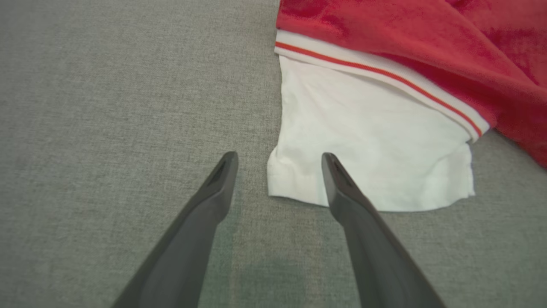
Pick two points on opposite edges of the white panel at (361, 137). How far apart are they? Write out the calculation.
Real span ≈ 12.3 cm
Opposite edges: (280, 128), (470, 149)
Span in the image = √((470 - 280)² + (149 - 128)²) = 191 px
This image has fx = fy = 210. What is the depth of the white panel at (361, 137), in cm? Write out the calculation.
Depth = focal length · real span / span in the image = 210 · 12.3 / 191 = 13.5 cm
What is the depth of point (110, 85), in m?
0.14
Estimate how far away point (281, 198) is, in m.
0.12
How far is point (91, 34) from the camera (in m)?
0.15
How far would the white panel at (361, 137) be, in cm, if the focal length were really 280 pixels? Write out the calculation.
Depth = focal length · real span / span in the image = 280 · 12.3 / 191 = 18.0 cm
